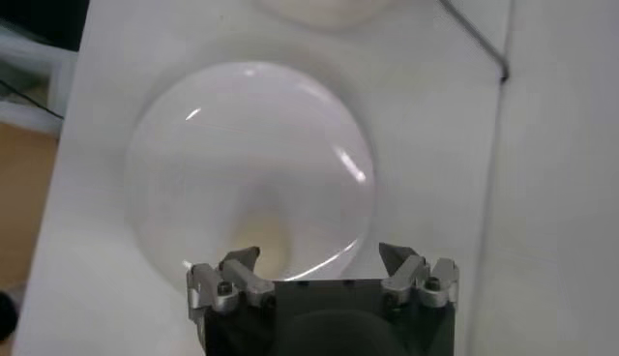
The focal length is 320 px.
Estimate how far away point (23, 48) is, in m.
0.83
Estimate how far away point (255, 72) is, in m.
0.41
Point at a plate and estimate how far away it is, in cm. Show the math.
Location: (252, 146)
Edges: (126, 181), (373, 163)
Span in pixels = √((373 − 126)² + (181 − 163)²) = 248 px
Real span ≈ 31.1 cm
Distance = focal length × real span ÷ span in pixels = 320 × 31.1 ÷ 248 = 40.1 cm
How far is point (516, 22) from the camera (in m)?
0.50
